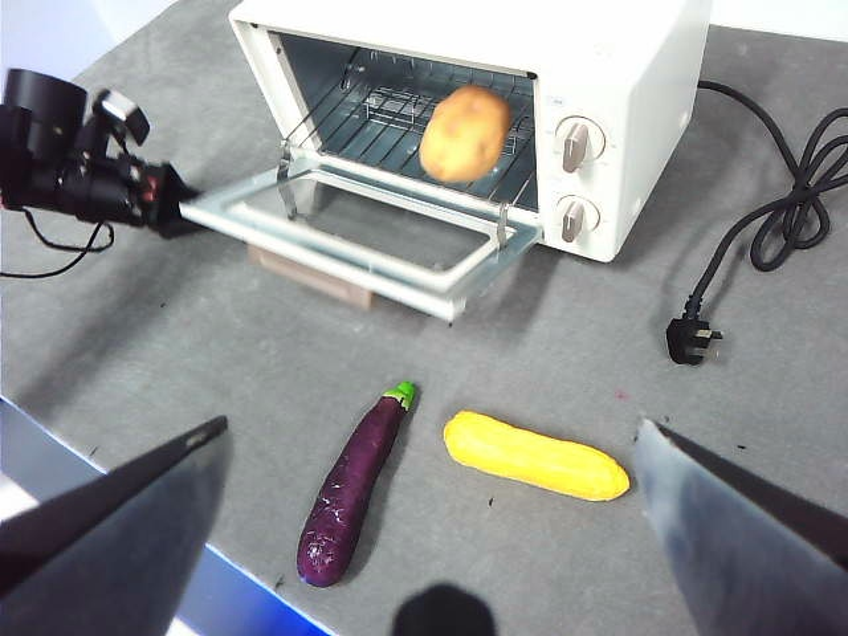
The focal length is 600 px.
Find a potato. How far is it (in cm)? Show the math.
Pixel: (468, 131)
Opposite edges: (445, 182), (485, 88)
Span in the image = √((485 - 445)² + (182 - 88)²) = 102 px
Real span ≈ 8.3 cm
Distance from the camera = focal length · real span / span in the image = 600 · 8.3 / 102 = 48.8 cm
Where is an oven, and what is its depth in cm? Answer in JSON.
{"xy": [624, 78], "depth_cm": 37.9}
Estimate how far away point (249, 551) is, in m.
0.44
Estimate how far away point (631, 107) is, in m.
0.39
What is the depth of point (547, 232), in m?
0.52
